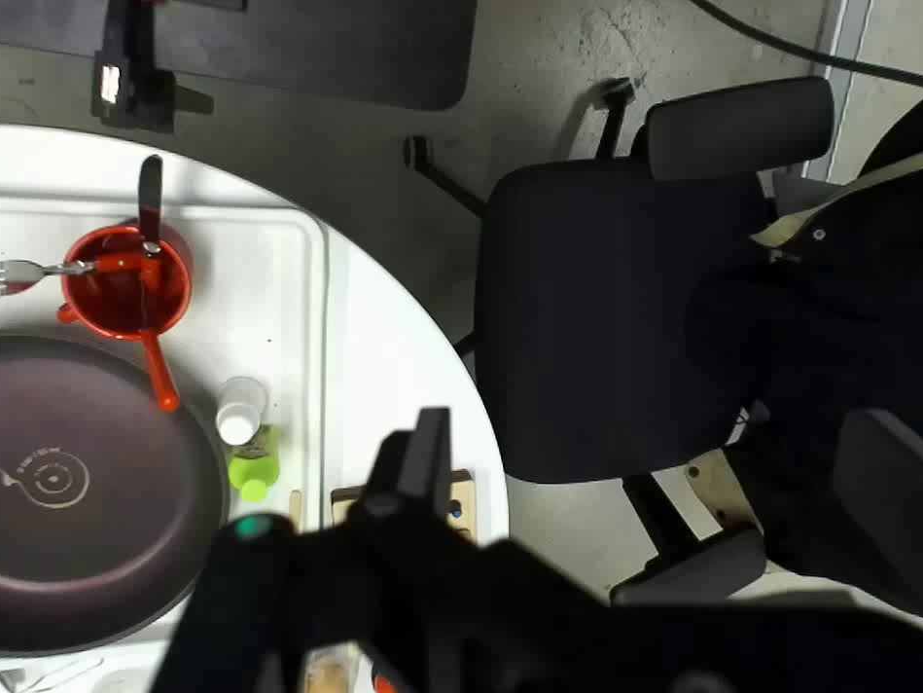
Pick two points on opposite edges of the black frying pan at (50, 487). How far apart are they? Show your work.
Physical span: about 28.4 cm
Edge pixels: (55, 339), (55, 652)
Span in the image = 652 - 339 = 313 px
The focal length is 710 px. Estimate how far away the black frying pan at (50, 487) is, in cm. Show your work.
Depth = focal length * physical span / span in the image = 710 * 28.4 / 313 = 64.4 cm
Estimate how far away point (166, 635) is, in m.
0.711
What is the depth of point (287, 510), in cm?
71.8
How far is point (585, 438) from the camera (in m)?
1.066
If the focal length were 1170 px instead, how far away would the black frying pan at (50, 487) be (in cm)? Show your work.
Depth = focal length * physical span / span in the image = 1170 * 28.4 / 313 = 106.2 cm
